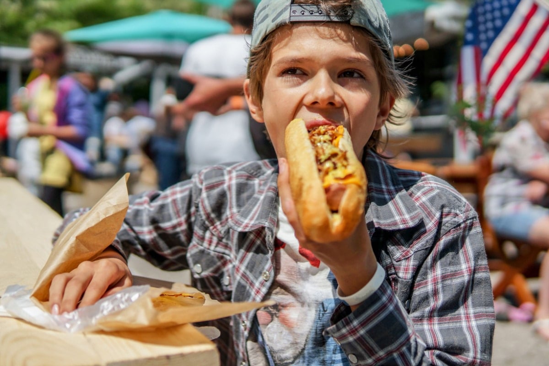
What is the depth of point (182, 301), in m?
1.299
